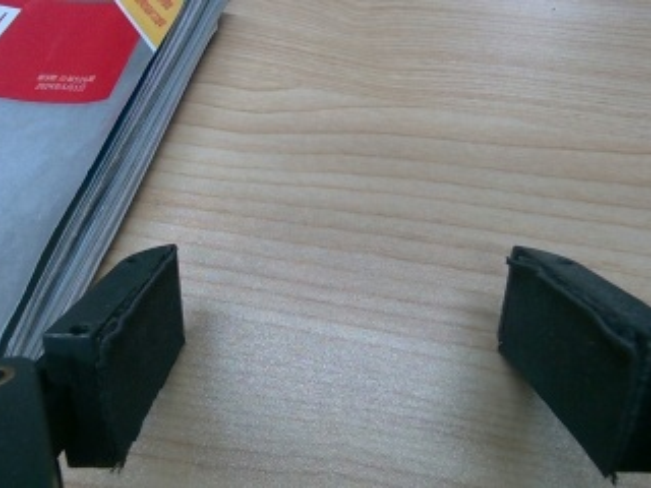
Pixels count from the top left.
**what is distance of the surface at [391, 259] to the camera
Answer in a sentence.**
Along the camera's viewing axis, the surface at [391, 259] is 4.6 inches out.

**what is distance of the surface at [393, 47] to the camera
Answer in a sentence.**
Along the camera's viewing axis, the surface at [393, 47] is 6.1 inches out.

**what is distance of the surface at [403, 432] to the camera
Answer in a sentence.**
Along the camera's viewing axis, the surface at [403, 432] is 3.8 inches out.

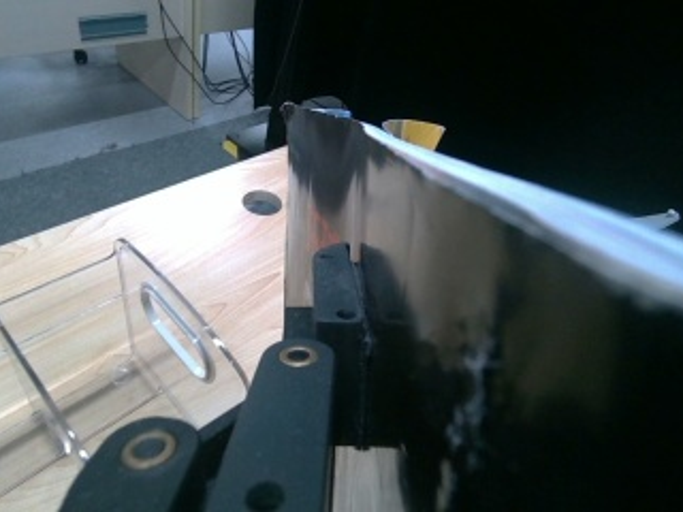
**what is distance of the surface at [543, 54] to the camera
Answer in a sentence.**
Along the camera's viewing axis, the surface at [543, 54] is 45.6 inches out.

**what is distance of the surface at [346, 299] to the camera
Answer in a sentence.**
Along the camera's viewing axis, the surface at [346, 299] is 3.5 inches out.

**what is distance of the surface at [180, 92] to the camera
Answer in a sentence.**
Along the camera's viewing axis, the surface at [180, 92] is 68.5 inches out.

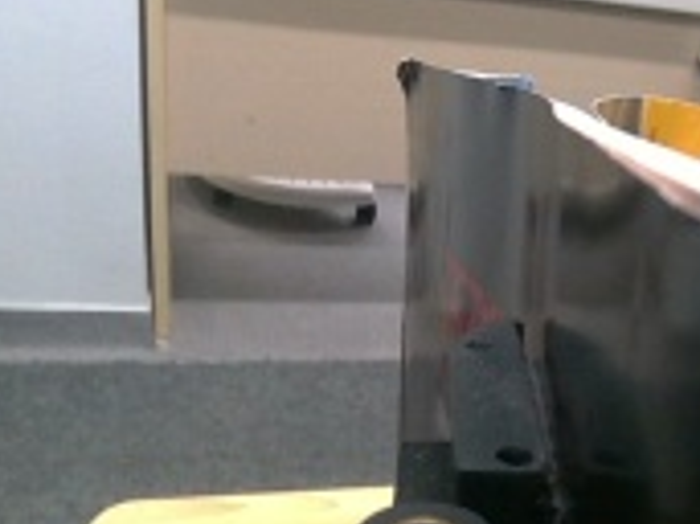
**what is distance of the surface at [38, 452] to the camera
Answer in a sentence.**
Along the camera's viewing axis, the surface at [38, 452] is 54.1 inches out.

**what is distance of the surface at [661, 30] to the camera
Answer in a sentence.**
Along the camera's viewing axis, the surface at [661, 30] is 58.6 inches out.

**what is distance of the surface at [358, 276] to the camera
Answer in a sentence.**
Along the camera's viewing axis, the surface at [358, 276] is 75.0 inches out.

